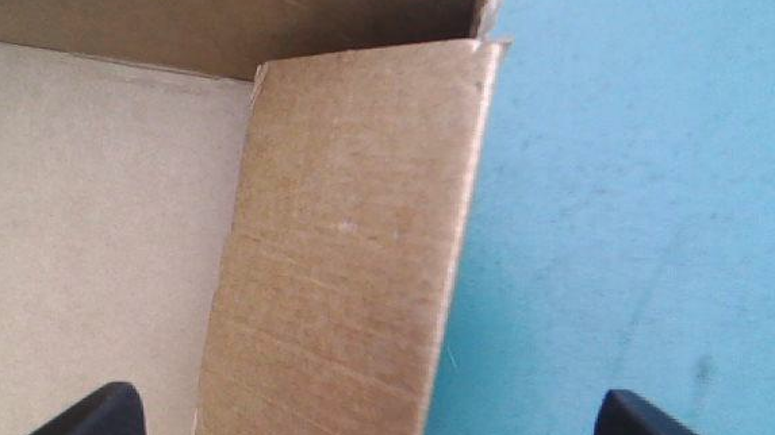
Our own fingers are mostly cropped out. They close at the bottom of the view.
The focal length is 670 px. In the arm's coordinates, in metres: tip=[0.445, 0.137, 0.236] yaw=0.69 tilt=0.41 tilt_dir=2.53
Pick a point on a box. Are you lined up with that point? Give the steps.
Box: at (139, 100)
Going straight down, the gripper lands at: (387, 390)
Offset right in the picture ≈ -0.110 m
Offset up in the picture ≈ 0.098 m
Picture right, in the arm's axes = (cos(yaw), sin(yaw)) = (cos(0.69), sin(0.69)) = (0.771, 0.637)
Picture up, in the arm's axes = (-sin(yaw), cos(yaw)) = (-0.637, 0.771)
Move = offset right × picture right + offset up × picture up = -0.110 × (0.771, 0.637) + 0.098 × (-0.637, 0.771) = (-0.147, 0.005) m
New position = tip + move = (0.445, 0.137) + (-0.147, 0.005) = (0.298, 0.142) m
Distance to move = √((-0.147)² + 0.005²) = 0.147 m
Lined up (within 0.02 m)? 0.147 ≥ 0.02, so no
